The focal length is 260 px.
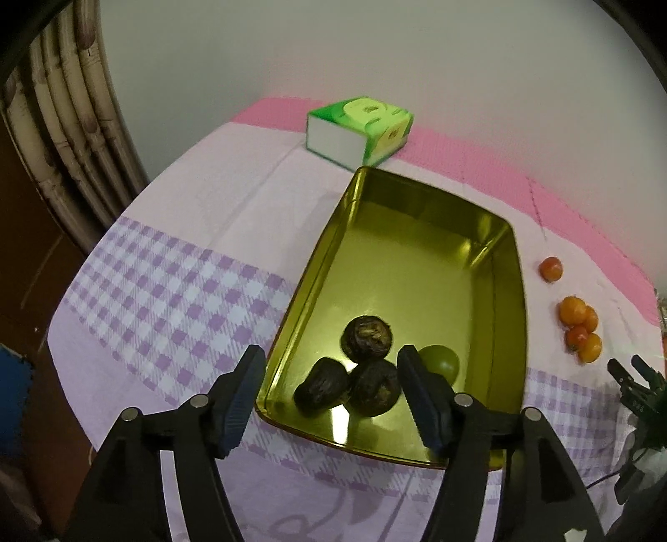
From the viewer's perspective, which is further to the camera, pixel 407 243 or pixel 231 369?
pixel 407 243

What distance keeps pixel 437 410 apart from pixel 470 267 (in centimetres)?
21.4

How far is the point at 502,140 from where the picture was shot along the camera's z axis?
0.35 meters

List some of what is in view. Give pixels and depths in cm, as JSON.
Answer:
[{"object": "gold tray", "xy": [507, 317], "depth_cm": 19.3}]

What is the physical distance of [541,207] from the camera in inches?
13.07

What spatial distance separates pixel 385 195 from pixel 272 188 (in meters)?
0.13

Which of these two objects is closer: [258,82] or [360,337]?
[360,337]

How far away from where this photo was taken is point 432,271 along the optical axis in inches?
9.30

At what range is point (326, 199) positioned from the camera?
0.899 feet

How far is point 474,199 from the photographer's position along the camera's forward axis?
30.8cm

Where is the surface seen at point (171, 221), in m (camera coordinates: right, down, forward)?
(-0.181, -0.070, 0.246)

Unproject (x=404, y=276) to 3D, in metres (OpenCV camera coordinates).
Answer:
(0.067, -0.006, 0.231)

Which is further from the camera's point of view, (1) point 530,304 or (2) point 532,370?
(1) point 530,304

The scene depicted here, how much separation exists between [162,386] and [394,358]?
0.620 feet

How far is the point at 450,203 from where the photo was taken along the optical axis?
0.24m

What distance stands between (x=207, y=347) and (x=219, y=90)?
23.90 inches

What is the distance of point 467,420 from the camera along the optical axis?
6.3 cm

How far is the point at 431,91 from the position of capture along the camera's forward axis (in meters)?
0.34
